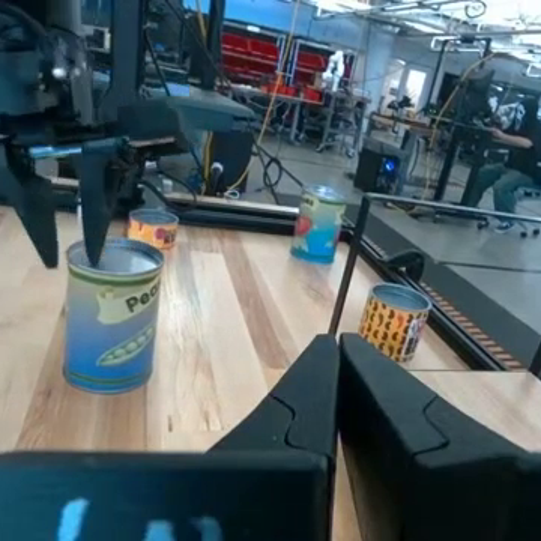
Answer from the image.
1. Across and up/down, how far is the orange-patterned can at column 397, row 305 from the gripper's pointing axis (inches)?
right 3.7 in and down 5.5 in
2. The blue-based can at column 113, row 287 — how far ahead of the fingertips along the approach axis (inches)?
8.2 in
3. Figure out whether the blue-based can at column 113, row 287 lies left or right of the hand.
left
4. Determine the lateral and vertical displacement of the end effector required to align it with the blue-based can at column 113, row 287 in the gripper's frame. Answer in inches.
left 5.1 in and down 2.7 in
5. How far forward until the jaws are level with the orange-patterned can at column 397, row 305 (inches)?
13.3 in
